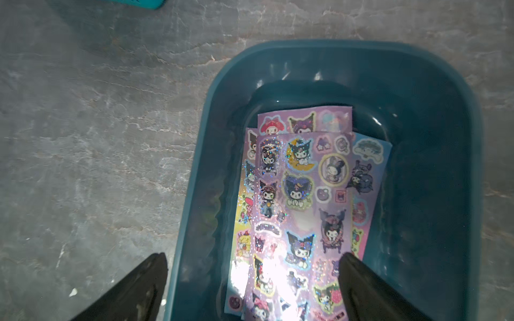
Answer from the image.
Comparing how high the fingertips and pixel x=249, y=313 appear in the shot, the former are higher.
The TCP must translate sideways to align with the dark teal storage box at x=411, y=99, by 11.4 cm to the right.
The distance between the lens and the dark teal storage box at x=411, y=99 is 13.0 cm.
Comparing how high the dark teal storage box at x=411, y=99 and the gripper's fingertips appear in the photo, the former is higher.
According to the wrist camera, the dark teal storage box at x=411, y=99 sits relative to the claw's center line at 6.6 cm up.
